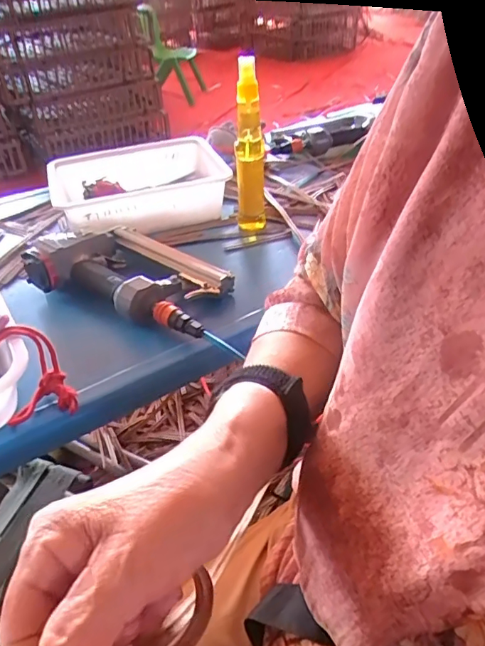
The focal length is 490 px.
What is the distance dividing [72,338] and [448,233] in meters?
0.525

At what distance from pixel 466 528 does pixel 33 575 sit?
0.569 feet

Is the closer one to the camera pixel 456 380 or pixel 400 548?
pixel 456 380

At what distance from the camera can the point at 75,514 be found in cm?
20.7

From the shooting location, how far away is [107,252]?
0.685m

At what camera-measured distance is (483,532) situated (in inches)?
7.24

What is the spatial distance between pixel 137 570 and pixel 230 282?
45.2 centimetres

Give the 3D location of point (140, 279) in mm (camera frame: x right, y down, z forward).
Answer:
(-122, -52, 585)

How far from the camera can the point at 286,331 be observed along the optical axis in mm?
334

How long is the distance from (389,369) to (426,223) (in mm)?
65

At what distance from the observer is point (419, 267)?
20.8 cm

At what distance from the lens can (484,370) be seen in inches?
7.35

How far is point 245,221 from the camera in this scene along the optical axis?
76.7cm

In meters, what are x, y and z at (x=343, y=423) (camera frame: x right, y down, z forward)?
(0.051, 0.051, 0.249)

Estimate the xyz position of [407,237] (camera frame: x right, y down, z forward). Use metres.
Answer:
(0.071, -0.037, 0.210)

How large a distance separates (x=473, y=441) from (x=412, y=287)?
0.067 meters

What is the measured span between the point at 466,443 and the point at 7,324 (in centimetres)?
42.2

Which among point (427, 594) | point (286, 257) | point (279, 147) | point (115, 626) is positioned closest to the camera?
point (115, 626)

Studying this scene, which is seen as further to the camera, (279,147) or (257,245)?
(279,147)

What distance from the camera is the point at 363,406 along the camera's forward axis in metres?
0.235

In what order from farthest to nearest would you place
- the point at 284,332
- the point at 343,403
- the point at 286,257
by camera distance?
the point at 286,257 > the point at 284,332 > the point at 343,403

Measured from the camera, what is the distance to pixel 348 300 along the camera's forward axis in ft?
0.908

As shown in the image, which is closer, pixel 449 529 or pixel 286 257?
pixel 449 529
